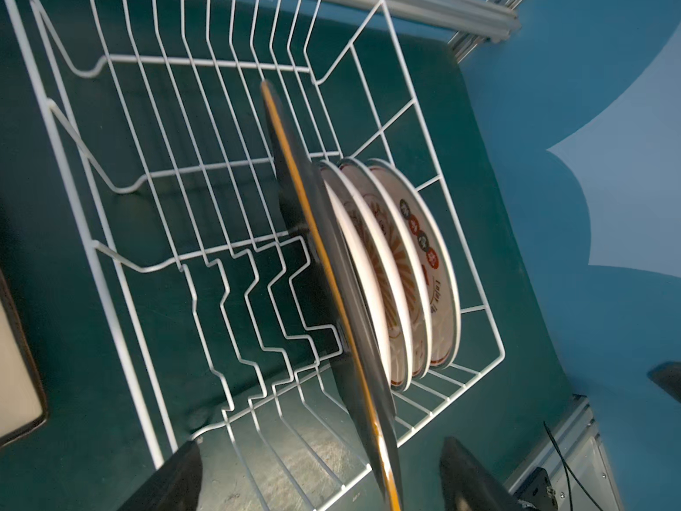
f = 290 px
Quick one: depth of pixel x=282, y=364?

30.5 cm

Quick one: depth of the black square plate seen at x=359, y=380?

11.8 cm

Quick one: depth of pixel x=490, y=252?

56.3 cm

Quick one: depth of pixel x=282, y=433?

28.8 cm

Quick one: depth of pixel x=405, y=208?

21.8 cm

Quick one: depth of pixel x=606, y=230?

55.3 cm

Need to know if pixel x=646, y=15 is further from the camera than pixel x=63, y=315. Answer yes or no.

Yes

